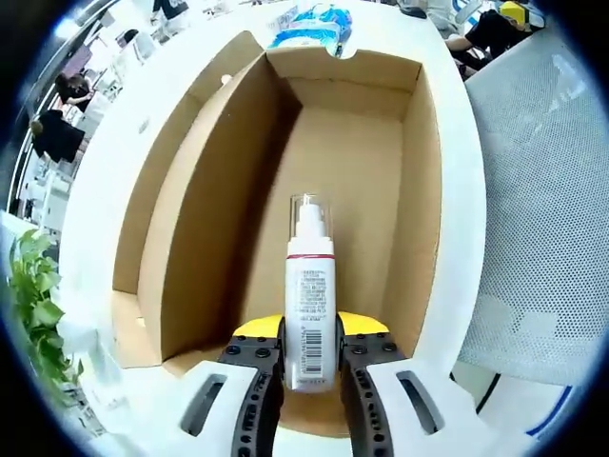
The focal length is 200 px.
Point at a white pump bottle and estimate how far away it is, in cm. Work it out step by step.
Position in the image: (309, 303)
Edges: (284, 294), (335, 293)
Apparent span = √((335 - 284)² + (294 - 293)²) = 51 px
Actual span ≈ 2.7 cm
Distance = focal length · actual span / apparent span = 200 · 2.7 / 51 = 10.6 cm
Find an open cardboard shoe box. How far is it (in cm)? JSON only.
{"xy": [423, 171], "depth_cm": 12.3}
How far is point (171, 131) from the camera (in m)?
0.20
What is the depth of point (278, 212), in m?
0.20
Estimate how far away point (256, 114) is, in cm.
16.8
